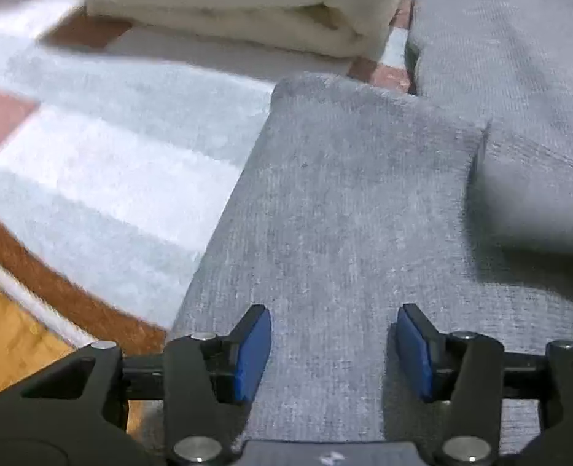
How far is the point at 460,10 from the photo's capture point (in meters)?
0.35

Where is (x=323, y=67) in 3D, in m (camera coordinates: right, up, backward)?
(0.024, 0.113, -0.298)

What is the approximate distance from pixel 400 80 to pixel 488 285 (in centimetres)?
18.8

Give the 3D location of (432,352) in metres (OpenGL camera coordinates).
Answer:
(0.036, -0.030, -0.108)

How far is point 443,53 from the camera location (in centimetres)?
30.5

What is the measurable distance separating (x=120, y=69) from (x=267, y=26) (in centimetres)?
10.8

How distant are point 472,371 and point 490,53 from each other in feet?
1.01

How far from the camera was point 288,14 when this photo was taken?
279 mm

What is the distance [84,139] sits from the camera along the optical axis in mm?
255

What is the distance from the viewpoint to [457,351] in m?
0.10

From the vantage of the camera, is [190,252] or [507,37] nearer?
[190,252]

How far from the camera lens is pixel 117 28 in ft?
1.07

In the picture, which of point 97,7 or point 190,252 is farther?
point 97,7

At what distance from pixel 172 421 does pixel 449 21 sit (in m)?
0.37

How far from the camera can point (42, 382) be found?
82 millimetres

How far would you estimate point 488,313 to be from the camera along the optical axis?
156mm

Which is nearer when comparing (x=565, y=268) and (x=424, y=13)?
(x=565, y=268)

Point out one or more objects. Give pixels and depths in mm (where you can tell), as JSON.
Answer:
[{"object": "checked rug", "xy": [47, 93]}, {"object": "grey knit sweater", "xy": [538, 75], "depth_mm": 297}]
